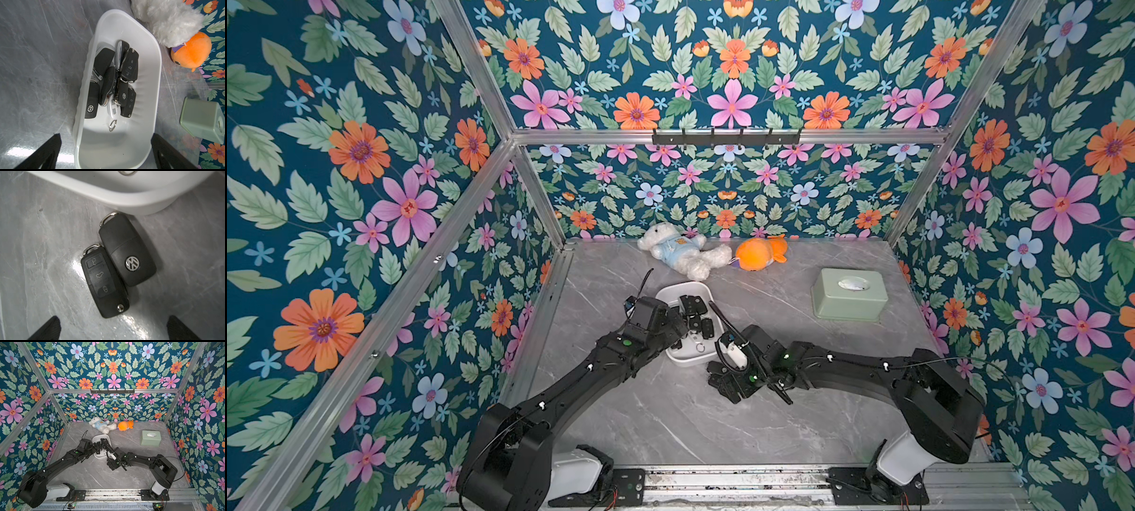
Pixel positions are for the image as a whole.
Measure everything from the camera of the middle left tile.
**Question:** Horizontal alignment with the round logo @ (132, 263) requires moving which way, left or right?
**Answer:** It's right for the round logo @ (132, 263).

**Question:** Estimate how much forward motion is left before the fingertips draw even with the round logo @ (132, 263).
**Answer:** Something like 30 millimetres.

